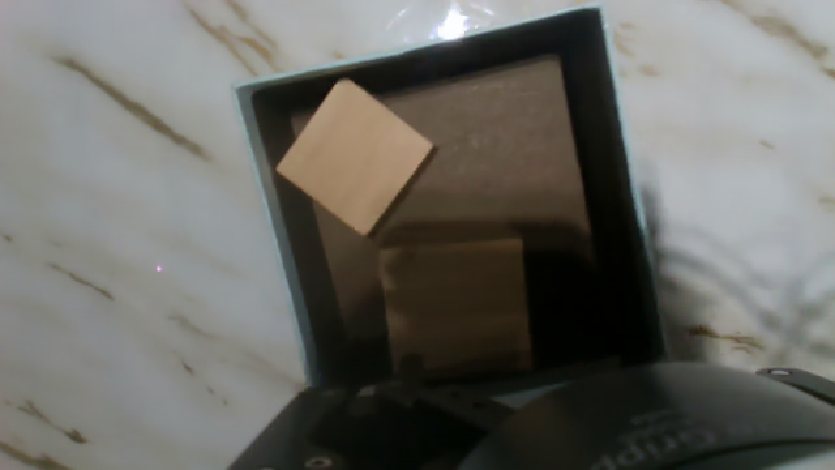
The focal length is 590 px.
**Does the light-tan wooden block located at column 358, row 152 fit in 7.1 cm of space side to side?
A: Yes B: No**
A

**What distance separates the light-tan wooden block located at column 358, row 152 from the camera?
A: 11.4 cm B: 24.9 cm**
B

